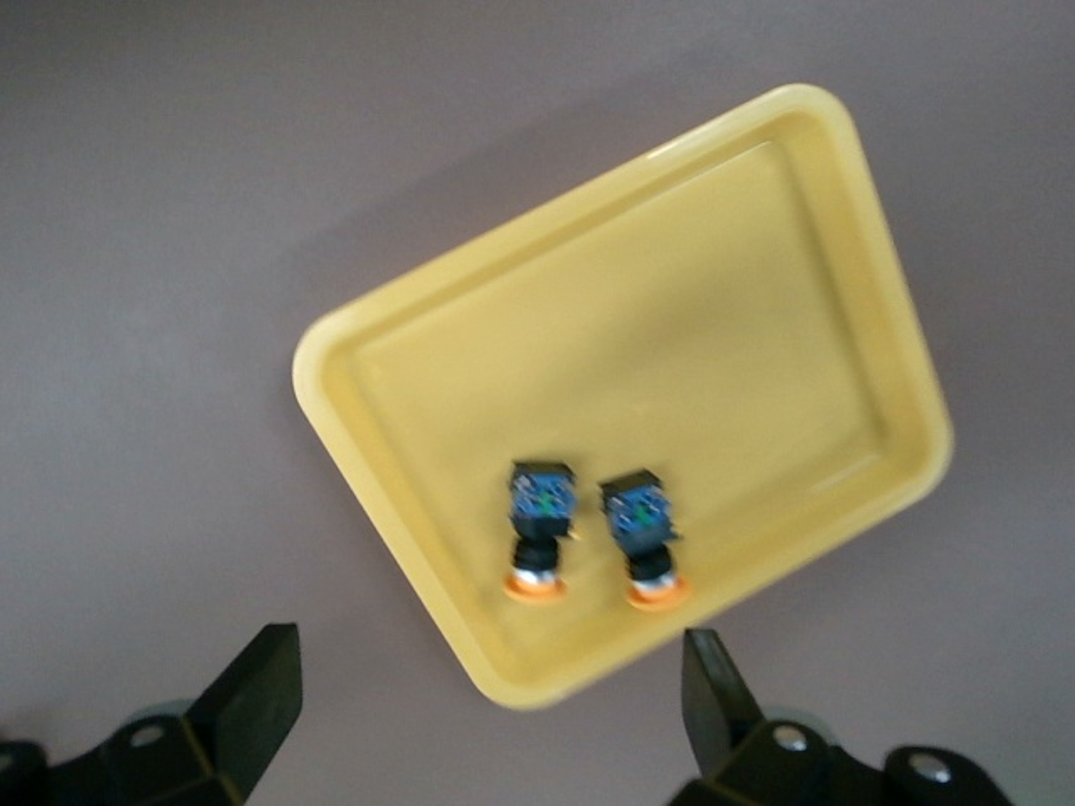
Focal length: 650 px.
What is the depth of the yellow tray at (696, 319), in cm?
37.5
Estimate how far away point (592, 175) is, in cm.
36.7
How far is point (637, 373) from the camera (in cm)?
39.6
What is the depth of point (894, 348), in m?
0.394
